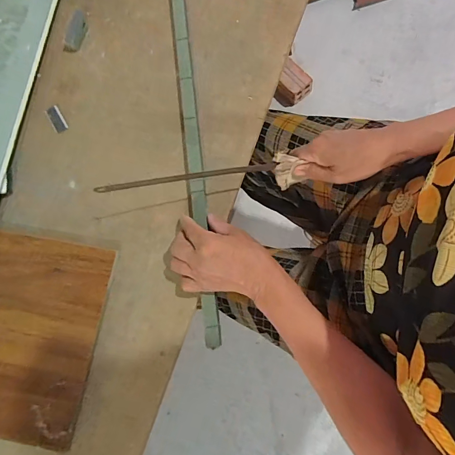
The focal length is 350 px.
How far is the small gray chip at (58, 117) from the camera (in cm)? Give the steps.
Opposite edges: (50, 106), (63, 132)
True size ≈ 4.2 cm
Size in the image = √((63 − 50)² + (132 − 106)²) = 29 px
Distance = focal length × true size ÷ size in the image = 350 × 4.2 ÷ 29 = 50.7 cm
